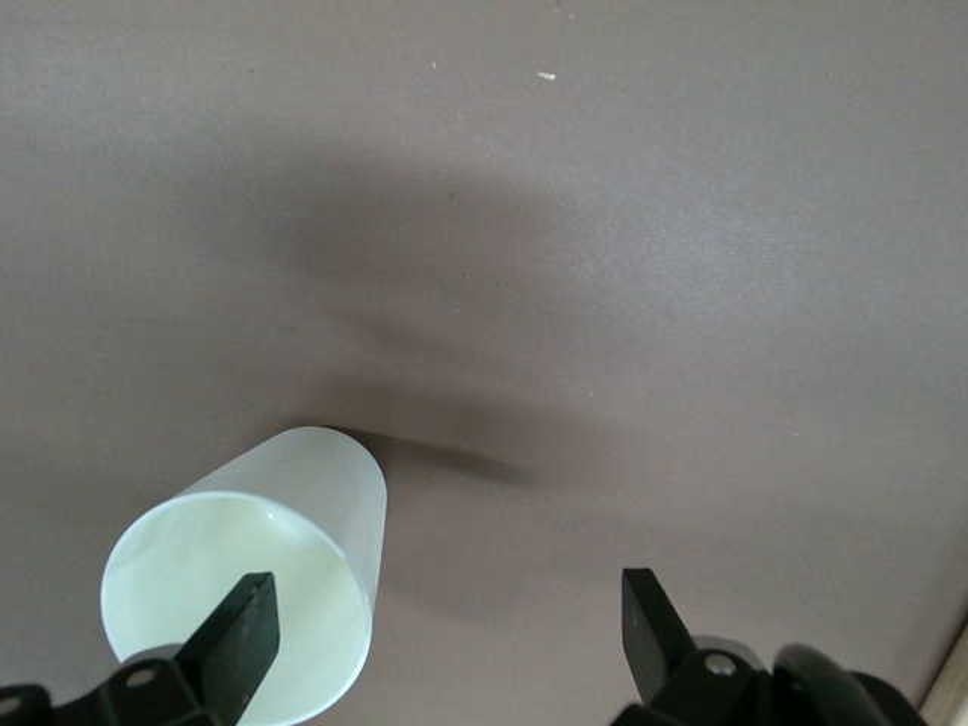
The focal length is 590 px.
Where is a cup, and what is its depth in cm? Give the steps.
Pixel: (294, 510)
Opposite edges: (111, 556), (375, 587)
Span in the image = sqrt((375 - 111)^2 + (587 - 556)^2) = 266 px
True span: about 7.2 cm
Depth = focal length * true span / span in the image = 590 * 7.2 / 266 = 16.0 cm
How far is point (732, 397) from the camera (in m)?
0.222
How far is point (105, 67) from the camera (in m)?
0.206
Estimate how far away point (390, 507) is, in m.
0.239
